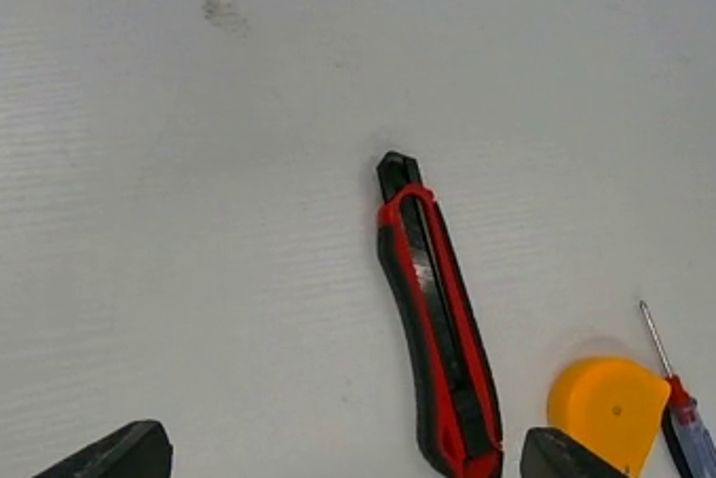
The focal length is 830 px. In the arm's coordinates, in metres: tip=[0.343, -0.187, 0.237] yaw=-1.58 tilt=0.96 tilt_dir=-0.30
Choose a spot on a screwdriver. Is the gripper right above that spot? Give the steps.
Screwdriver: at (702, 466)
Going straight down, the gripper lands at: (174, 395)
Offset right in the image ≈ 0.269 m
Offset up in the image ≈ -0.041 m
Image right, in the arm's axes = (cos(yaw), sin(yaw)) = (cos(-1.58), sin(-1.58)) = (-0.009, -1.000)
Image up, in the arm's axes = (-sin(yaw), cos(yaw)) = (1.000, -0.009)
Move = offset right × image right + offset up × image up = 0.269 × (-0.009, -1.000) + (-0.041) × (1.000, -0.009) = (-0.043, -0.269) m
Goal = tip + move = (0.343, -0.187) + (-0.043, -0.269) = (0.300, -0.456) m
Length of the move = √((-0.043)² + (-0.269)²) = 0.272 m
Lined up (within 0.02 m)? 0.272 ≥ 0.02, so no
